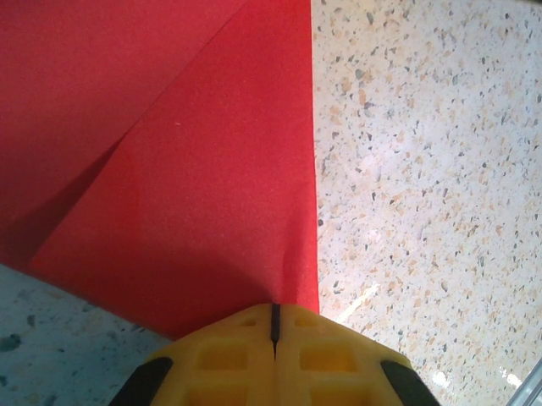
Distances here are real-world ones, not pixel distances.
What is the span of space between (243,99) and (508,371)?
0.207m

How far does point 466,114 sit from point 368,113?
0.050m

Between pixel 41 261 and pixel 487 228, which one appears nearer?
pixel 41 261

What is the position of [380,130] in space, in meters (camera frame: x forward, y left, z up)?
(0.103, -0.034, 0.023)

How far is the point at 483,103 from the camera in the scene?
127 mm

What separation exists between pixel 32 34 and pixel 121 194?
0.032m

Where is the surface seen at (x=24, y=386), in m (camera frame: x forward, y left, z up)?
(0.067, 0.051, -0.038)

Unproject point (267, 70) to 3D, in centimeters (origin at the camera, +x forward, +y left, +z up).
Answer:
(7.8, 0.1, 3.1)

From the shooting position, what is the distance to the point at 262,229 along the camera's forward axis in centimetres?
8.4

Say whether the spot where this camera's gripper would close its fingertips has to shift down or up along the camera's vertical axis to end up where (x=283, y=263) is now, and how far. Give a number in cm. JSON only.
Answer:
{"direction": "up", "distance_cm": 1.8}

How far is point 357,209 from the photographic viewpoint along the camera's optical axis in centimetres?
10.4

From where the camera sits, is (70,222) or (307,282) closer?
(70,222)

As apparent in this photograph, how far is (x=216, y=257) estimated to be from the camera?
0.080 metres

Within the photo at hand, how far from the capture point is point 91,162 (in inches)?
2.49

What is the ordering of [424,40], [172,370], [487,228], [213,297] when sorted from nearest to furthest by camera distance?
[172,370]
[213,297]
[424,40]
[487,228]

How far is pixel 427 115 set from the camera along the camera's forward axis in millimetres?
112

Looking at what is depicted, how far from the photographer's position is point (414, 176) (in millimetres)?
114

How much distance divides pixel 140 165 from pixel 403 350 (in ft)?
0.392

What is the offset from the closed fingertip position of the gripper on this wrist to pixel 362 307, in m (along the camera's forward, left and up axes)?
(0.019, -0.030, -0.002)

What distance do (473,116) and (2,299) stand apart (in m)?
0.152

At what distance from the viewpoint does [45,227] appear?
0.061 m

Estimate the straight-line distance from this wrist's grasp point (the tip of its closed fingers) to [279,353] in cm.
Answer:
2.9

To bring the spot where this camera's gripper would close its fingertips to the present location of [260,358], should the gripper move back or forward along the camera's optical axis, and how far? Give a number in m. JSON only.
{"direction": "back", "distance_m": 0.030}

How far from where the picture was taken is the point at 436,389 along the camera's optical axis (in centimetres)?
14.5

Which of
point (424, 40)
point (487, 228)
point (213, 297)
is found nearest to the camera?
point (213, 297)

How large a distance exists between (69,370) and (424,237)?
0.381 feet

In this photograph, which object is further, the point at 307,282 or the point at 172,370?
the point at 307,282
